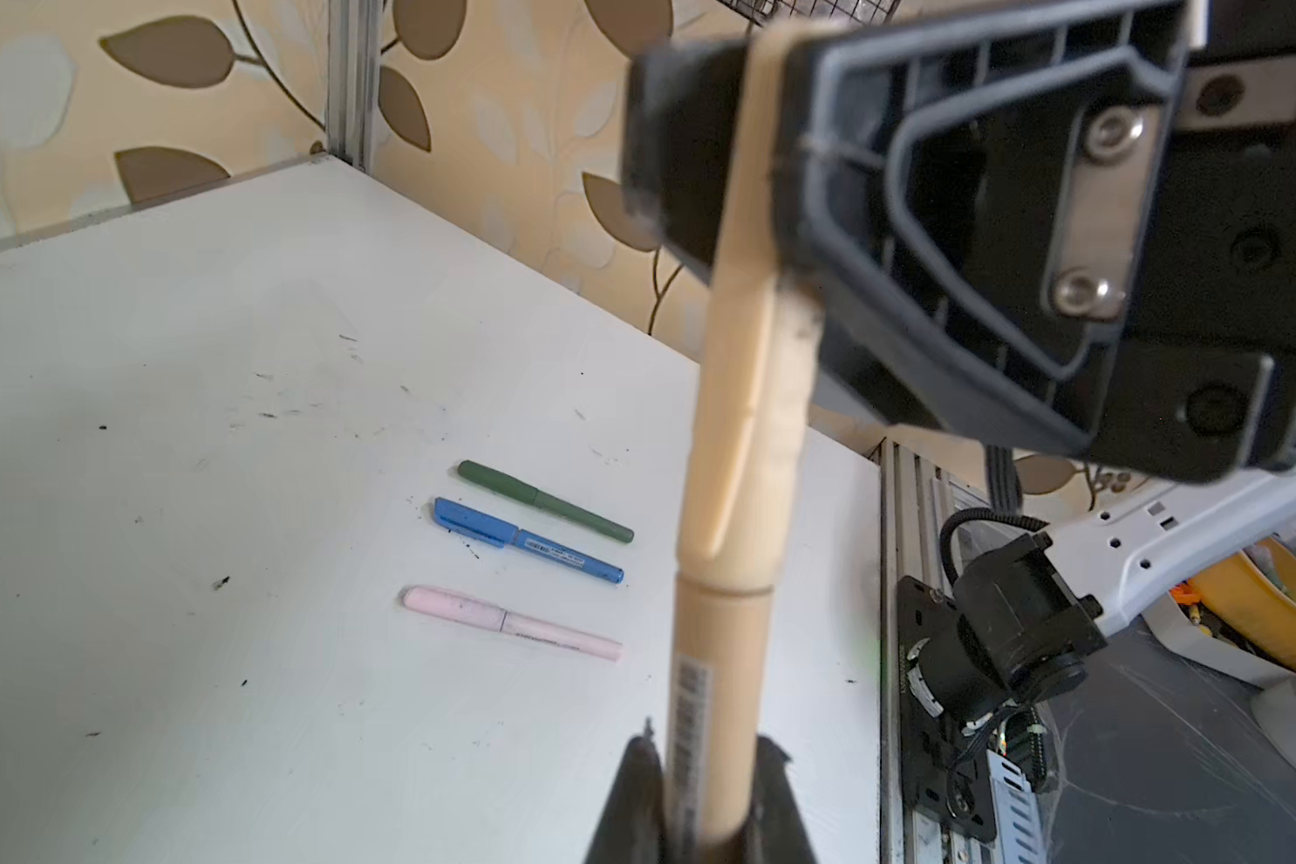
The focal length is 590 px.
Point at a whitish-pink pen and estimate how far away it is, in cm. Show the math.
Location: (452, 606)
Edges: (403, 593), (621, 649)
Size in the image = sqrt((621 - 403)^2 + (649 - 593)^2) = 225 px
True size: about 13.9 cm
Distance from the camera = focal length * true size / size in the image = 590 * 13.9 / 225 = 36.4 cm
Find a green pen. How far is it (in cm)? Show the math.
Location: (475, 472)
Edges: (458, 466), (632, 537)
Size in the image = sqrt((632 - 458)^2 + (537 - 466)^2) = 188 px
True size: about 13.8 cm
Distance from the camera = focal length * true size / size in the image = 590 * 13.8 / 188 = 43.3 cm
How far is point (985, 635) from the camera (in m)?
0.403
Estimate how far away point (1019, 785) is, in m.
0.452
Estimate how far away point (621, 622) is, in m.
0.409
